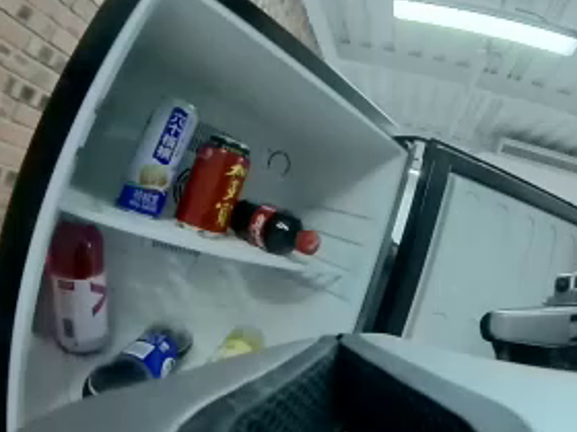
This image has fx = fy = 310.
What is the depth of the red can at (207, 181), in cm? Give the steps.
Physical span ≈ 6.8 cm
Edge pixels: (188, 175), (239, 192)
Span in the image = √((239 − 188)² + (192 − 175)²) = 54 px
Depth = focal length × physical span ÷ span in the image = 310 × 6.8 ÷ 54 = 39.0 cm
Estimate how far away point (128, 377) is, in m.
0.279
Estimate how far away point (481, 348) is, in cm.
44.0
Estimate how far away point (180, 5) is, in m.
0.269
